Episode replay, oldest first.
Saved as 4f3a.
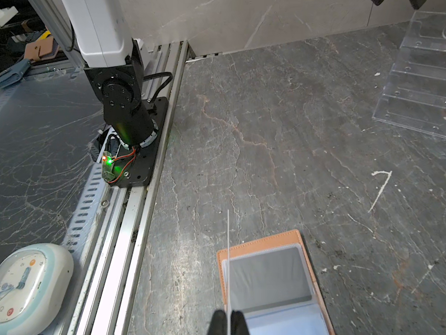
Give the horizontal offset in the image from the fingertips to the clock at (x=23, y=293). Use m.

0.235 metres left

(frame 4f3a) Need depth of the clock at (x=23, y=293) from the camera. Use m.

0.283 metres

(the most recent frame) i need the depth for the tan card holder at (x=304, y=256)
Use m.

0.275 metres

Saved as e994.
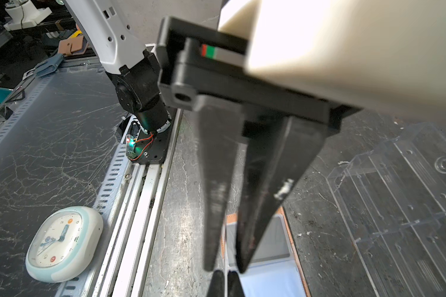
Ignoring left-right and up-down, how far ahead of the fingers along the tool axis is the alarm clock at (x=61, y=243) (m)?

0.154 metres

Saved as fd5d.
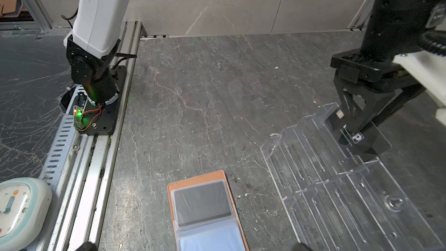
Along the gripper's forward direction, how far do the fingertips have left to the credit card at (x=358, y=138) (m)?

0.188 metres

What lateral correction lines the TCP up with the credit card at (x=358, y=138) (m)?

0.236 metres right

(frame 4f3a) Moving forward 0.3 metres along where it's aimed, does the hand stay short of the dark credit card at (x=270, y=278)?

No

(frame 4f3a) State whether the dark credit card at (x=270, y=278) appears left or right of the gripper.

Right

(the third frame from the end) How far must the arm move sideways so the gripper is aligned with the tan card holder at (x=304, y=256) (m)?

0.088 metres right

